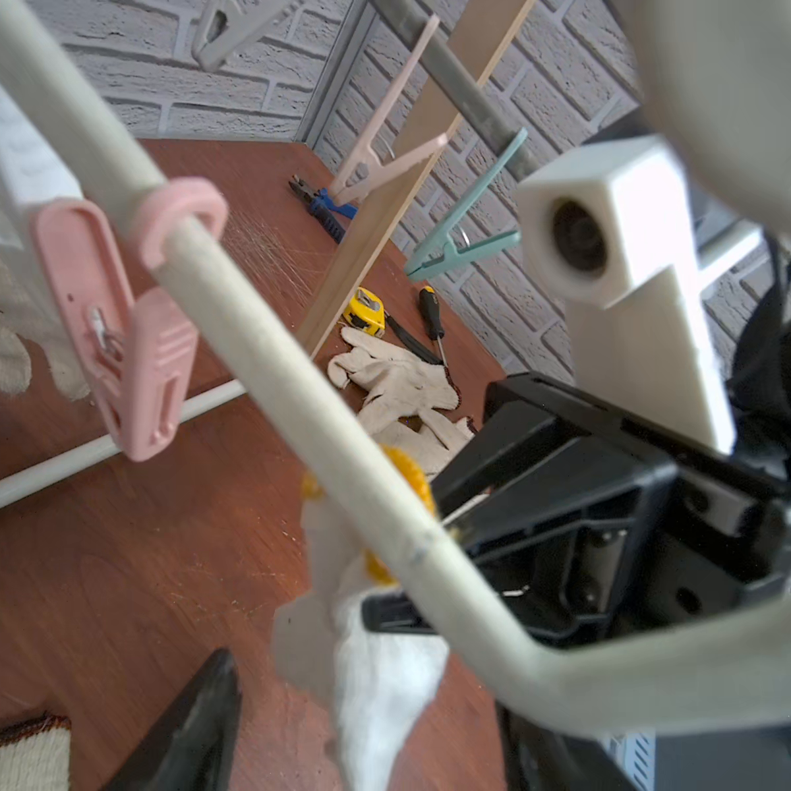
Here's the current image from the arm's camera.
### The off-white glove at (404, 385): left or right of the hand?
right

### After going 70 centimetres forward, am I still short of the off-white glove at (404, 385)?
no

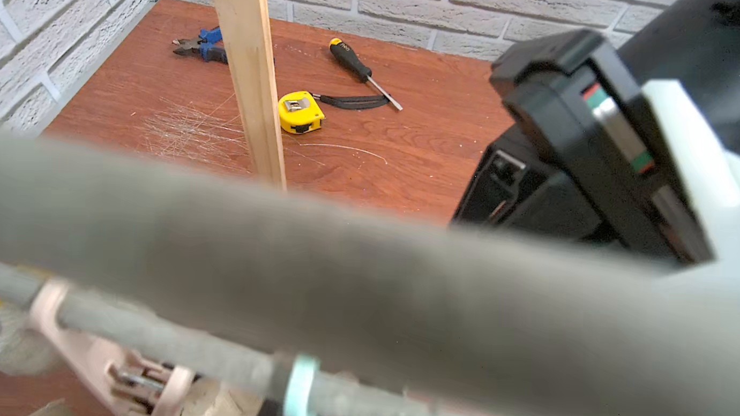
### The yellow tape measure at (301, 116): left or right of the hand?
left

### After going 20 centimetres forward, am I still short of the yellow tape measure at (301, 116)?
yes

